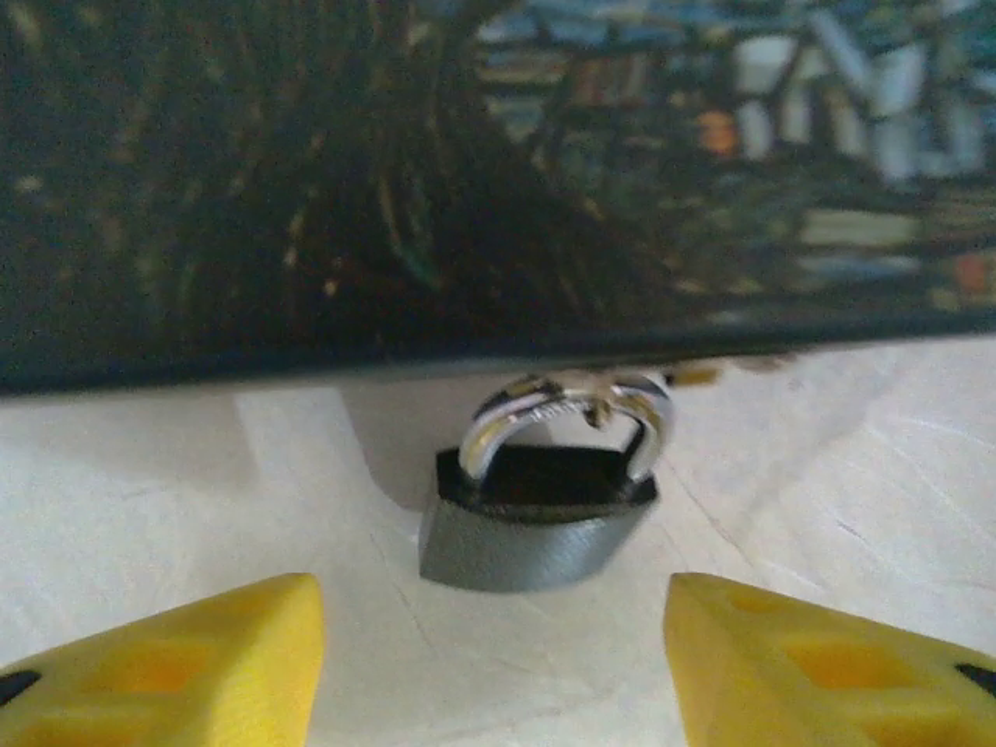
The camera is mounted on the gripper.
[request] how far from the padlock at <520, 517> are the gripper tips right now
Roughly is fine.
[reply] 2 centimetres.
